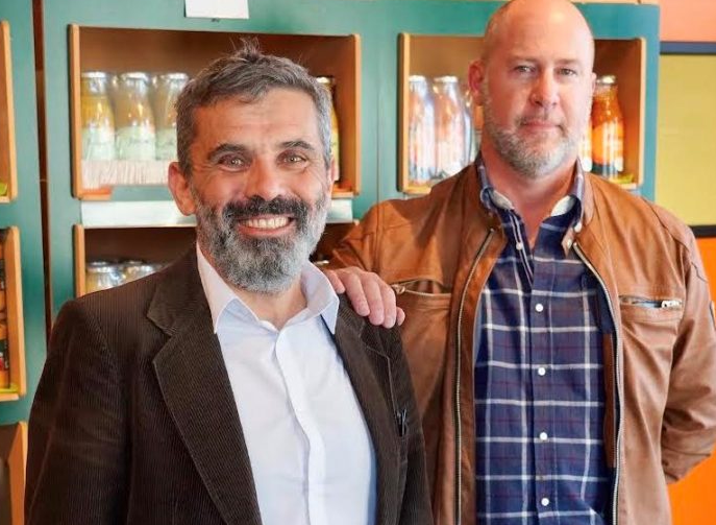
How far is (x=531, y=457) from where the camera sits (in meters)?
1.99

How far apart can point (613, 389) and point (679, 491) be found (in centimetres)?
210

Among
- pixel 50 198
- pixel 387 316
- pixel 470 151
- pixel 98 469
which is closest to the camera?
pixel 98 469

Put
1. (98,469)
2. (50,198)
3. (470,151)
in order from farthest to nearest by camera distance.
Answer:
(470,151) > (50,198) > (98,469)

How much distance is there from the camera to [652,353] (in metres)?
2.07

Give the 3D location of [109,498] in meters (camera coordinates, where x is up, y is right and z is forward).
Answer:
(-0.32, -0.33, 1.47)

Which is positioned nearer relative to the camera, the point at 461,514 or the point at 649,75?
the point at 461,514

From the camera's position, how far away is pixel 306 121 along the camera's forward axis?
5.24 feet

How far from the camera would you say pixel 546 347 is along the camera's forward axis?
1.99 meters

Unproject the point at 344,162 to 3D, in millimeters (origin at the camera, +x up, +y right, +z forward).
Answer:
(248, -34, 2718)

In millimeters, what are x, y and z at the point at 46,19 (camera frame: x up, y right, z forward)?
(524, -672, 2374)

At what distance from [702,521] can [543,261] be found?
2.30 meters

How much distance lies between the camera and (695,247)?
2166 mm

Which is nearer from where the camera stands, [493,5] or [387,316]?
[387,316]

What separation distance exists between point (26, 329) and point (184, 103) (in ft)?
3.31

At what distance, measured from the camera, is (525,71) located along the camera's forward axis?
2055 mm

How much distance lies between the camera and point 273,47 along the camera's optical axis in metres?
2.85

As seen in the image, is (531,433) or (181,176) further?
(531,433)

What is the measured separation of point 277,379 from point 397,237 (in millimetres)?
655

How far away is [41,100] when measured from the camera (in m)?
2.45

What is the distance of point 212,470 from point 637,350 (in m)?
0.94

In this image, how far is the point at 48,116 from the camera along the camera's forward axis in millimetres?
2396

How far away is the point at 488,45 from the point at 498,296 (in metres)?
0.49
